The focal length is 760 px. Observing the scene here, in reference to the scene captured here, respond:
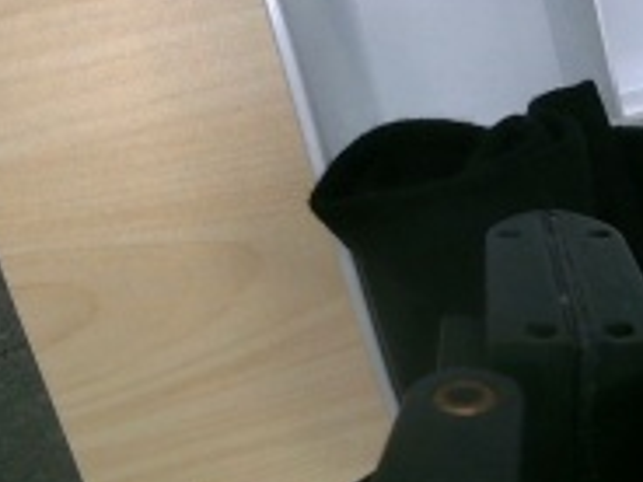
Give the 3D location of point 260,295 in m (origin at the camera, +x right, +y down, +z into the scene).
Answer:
(-0.016, 0.016, 0.228)

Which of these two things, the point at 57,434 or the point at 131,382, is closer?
the point at 131,382

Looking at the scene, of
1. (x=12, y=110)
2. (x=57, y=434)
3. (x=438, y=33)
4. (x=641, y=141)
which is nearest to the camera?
(x=641, y=141)

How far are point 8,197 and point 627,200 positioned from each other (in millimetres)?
170

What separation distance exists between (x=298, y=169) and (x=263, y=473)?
0.094 m

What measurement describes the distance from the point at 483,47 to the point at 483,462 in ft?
0.530

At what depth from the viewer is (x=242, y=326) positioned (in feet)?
0.757

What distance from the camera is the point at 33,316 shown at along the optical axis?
237 mm

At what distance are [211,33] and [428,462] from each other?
0.172 m

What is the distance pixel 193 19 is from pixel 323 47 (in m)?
0.060

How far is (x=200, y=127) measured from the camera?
0.219 meters

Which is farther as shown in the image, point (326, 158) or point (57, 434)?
point (57, 434)

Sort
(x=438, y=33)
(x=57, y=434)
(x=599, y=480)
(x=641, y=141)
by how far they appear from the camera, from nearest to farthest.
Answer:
(x=599, y=480)
(x=641, y=141)
(x=438, y=33)
(x=57, y=434)

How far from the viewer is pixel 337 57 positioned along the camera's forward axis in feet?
0.596

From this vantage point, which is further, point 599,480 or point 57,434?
point 57,434

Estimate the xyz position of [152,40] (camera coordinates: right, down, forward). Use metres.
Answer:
(-0.044, -0.054, 0.215)

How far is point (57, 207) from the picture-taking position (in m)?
0.229

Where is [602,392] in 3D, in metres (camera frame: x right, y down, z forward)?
(0.029, 0.016, 0.074)

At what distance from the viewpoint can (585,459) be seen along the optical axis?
0.251ft

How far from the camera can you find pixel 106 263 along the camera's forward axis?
0.758ft

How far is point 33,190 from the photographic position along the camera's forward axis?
228mm

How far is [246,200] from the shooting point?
8.75 inches
